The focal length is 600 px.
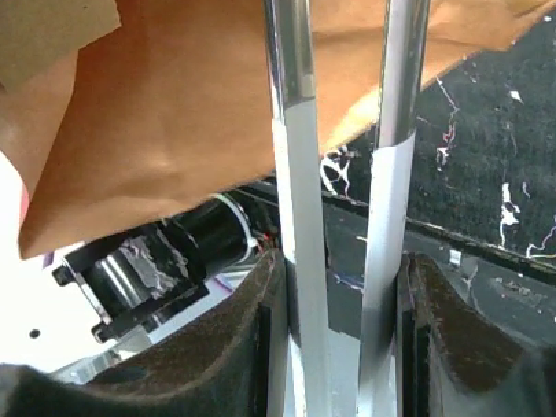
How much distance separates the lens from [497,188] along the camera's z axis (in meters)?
0.325

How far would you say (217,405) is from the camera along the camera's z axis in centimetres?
6.6

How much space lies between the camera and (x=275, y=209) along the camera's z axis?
48.5cm

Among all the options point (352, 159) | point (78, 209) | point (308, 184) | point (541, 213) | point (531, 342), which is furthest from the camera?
point (352, 159)

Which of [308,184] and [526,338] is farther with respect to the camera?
[526,338]

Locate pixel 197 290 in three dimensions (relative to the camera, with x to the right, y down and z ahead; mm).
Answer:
(-57, 60, 455)

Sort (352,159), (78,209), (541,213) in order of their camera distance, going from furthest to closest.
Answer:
(352,159) > (541,213) > (78,209)

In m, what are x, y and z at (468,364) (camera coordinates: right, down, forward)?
(0.025, 0.021, 0.075)

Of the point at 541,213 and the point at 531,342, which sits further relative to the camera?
the point at 531,342

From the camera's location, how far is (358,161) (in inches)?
15.66

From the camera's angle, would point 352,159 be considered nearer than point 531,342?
No

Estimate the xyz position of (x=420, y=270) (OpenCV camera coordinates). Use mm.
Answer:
(31, 13, 125)

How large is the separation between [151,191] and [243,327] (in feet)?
0.494

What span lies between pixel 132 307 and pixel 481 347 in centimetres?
36.6

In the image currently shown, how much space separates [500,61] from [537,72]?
0.021m

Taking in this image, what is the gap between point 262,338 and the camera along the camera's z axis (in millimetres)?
97

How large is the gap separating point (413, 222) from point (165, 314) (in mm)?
186

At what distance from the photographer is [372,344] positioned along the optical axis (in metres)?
0.136

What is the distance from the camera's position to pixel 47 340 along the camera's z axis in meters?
0.431

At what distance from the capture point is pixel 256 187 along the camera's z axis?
0.501m

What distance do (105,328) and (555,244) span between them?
291 millimetres

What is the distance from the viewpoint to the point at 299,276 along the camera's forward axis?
0.131m

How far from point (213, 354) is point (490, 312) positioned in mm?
325
